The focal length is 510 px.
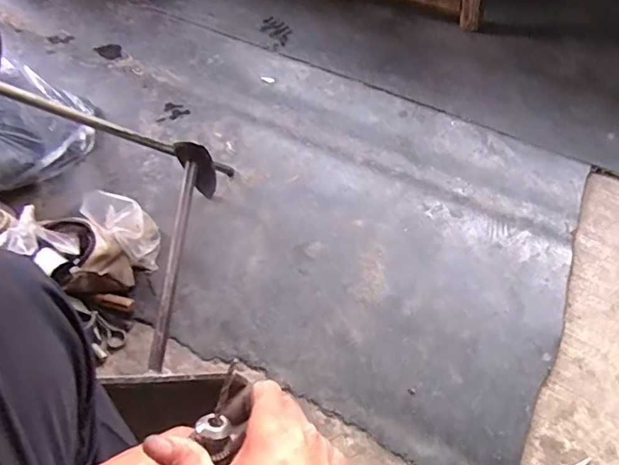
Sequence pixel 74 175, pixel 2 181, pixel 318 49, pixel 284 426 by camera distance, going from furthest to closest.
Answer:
pixel 318 49 > pixel 74 175 > pixel 2 181 > pixel 284 426

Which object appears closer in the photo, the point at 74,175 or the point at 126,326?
the point at 126,326

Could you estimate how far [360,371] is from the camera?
28.56 inches

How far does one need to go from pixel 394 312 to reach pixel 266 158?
1.170 ft

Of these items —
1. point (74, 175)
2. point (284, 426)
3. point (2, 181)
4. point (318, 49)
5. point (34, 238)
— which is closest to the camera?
point (284, 426)

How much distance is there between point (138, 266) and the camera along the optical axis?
31.88 inches

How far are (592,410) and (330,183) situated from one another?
53.7cm

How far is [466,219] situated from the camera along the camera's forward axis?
825 millimetres

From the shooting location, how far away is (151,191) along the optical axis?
0.889 metres

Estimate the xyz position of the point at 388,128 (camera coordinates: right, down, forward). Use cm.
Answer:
(14.9, -19.2, 92.3)

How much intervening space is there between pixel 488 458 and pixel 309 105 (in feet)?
2.177

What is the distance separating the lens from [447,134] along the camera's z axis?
91.1cm

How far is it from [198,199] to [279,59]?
354 mm

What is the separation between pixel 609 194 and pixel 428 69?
1.387 feet

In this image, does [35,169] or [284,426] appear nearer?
[284,426]

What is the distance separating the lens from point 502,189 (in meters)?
0.849

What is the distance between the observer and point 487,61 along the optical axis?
97.2cm

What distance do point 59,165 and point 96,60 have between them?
0.912 ft

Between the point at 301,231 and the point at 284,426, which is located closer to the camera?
the point at 284,426

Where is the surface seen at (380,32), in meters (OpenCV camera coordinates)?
(0.160, -0.438, 1.092)

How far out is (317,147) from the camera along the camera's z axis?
3.031 ft

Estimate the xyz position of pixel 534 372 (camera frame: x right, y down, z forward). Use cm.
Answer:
(33.2, 20.5, 70.9)

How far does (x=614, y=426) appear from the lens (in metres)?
0.668
